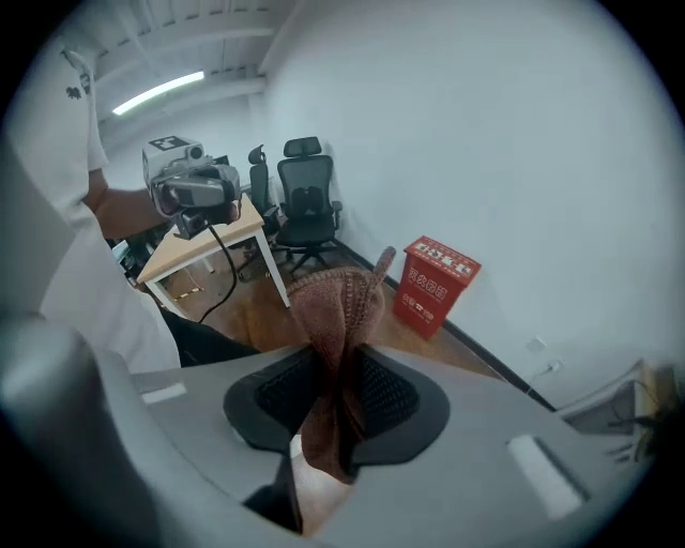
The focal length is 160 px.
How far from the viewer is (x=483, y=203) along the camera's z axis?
512mm

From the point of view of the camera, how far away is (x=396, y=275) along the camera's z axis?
1.13 metres

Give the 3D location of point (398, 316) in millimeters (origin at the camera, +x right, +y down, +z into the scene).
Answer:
(375, 303, 1028)

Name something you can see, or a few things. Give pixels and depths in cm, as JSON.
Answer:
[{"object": "brown cloth", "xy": [338, 311], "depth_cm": 10.0}]

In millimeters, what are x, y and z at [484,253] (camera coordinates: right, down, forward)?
(635, -80, 588)

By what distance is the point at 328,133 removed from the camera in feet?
3.44

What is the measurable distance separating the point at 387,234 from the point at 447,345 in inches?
31.42

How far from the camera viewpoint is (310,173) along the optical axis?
1.19 m

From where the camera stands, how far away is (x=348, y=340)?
0.10 meters

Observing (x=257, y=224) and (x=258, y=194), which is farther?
(x=258, y=194)

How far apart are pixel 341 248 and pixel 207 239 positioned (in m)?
1.12

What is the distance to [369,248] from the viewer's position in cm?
124.7

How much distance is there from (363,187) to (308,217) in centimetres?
53.1

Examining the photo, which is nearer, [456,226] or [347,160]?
[456,226]

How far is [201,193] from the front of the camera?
0.13 metres

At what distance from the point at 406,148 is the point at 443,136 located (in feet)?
0.68

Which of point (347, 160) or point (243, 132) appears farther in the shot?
point (243, 132)

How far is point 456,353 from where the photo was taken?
2.580 feet
